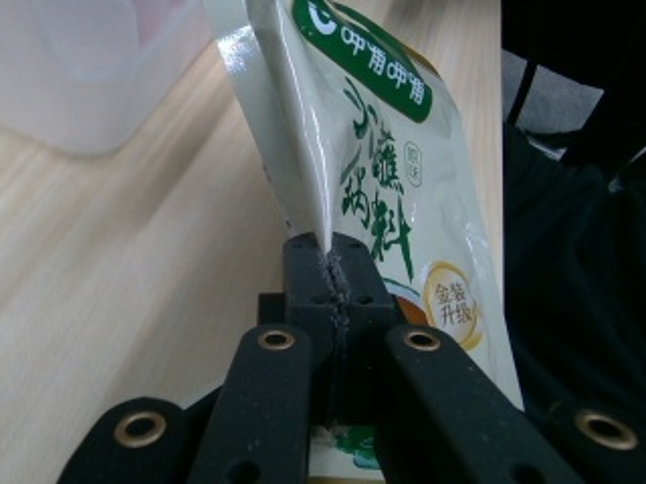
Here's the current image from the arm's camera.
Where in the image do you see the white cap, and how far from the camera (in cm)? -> white cap not found
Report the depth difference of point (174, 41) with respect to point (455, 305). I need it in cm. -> ~5.0 centimetres
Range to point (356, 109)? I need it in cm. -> ~13.3 centimetres
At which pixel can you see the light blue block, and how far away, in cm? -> no light blue block in this image
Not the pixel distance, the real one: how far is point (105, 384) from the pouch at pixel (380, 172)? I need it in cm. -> ~11.5 centimetres
